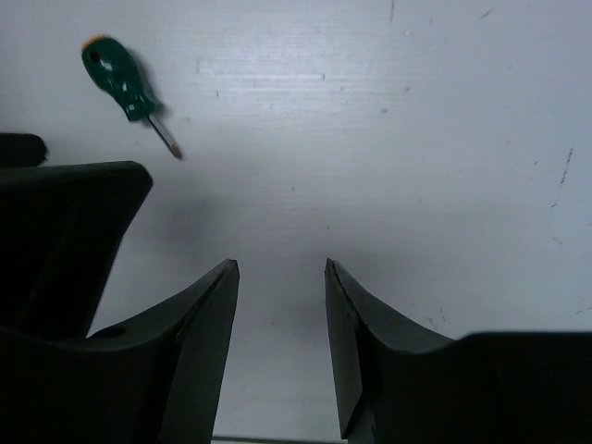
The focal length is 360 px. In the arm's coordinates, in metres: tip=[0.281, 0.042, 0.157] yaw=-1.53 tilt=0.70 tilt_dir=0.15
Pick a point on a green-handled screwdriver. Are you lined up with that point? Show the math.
Green-handled screwdriver: at (112, 68)
Going straight down, the gripper lands at: (305, 214)
Gap right in the picture: about -0.135 m
Gap up in the picture: about 0.107 m
Picture right, in the arm's axes = (cos(yaw), sin(yaw)) = (cos(-1.53), sin(-1.53)) = (0.041, -0.999)
Picture up, in the arm's axes = (-sin(yaw), cos(yaw)) = (0.999, 0.041)
Move = gap right * picture right + gap up * picture up = -0.135 * (0.041, -0.999) + 0.107 * (0.999, 0.041) = (0.101, 0.139) m
New position = tip + move = (0.281, 0.042) + (0.101, 0.139) = (0.382, 0.181) m
Distance to move = sqrt(0.101^2 + 0.139^2) = 0.172 m
Lined up (within 0.02 m)? 0.172 >= 0.02, so no
